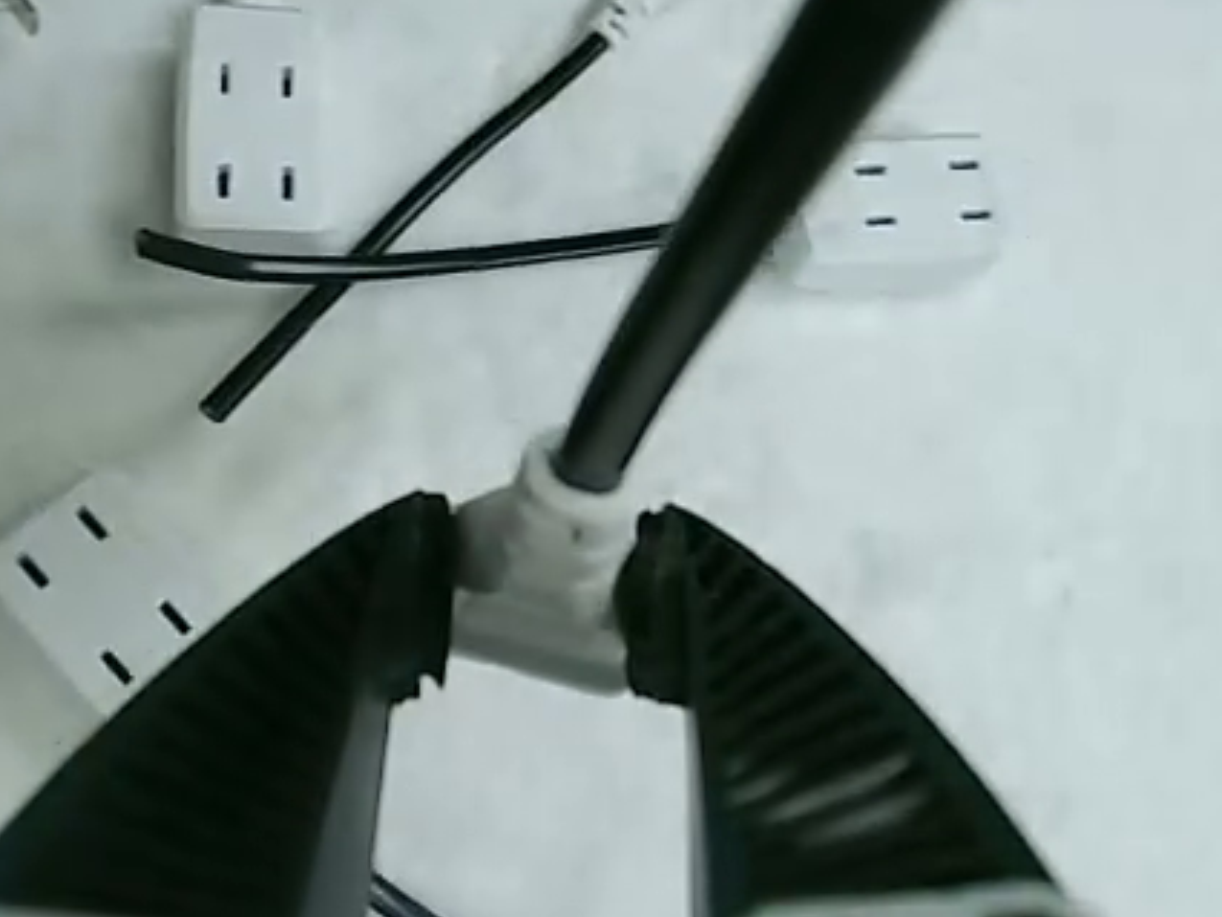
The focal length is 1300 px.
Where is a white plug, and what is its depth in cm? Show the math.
Pixel: (541, 607)
Edge pixels: (461, 552), (622, 563)
Size in the image = √((622 − 461)² + (563 − 552)²) = 161 px
Physical size ≈ 1.6 cm
Depth = focal length × physical size / size in the image = 1300 × 1.6 / 161 = 12.9 cm
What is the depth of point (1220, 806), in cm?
26.4
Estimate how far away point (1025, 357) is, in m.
0.29
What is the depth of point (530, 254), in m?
0.27
